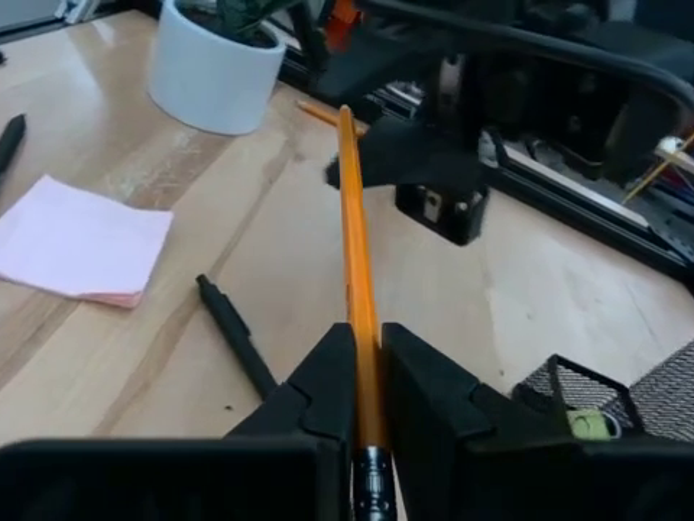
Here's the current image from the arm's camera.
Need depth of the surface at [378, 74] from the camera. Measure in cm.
~17.5 cm

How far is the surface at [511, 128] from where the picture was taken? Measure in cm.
~22.5 cm

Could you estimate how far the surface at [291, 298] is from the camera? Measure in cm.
~27.2 cm

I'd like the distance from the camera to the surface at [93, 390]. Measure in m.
~0.183 m

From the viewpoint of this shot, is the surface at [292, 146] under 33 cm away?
no

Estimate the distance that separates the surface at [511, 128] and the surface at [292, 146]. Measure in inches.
~9.1 in

